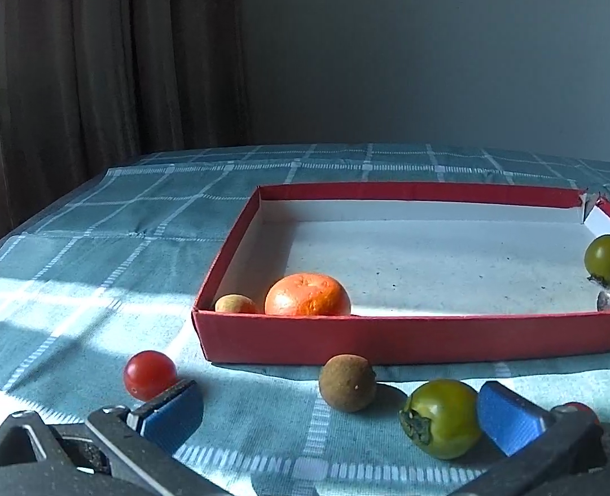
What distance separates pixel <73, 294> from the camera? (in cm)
28.2 cm
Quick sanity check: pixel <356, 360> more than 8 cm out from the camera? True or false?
True
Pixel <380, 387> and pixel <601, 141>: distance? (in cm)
112.4 cm
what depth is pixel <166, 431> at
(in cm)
10.7 cm
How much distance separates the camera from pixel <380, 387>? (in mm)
191 mm
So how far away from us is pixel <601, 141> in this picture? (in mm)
921 mm
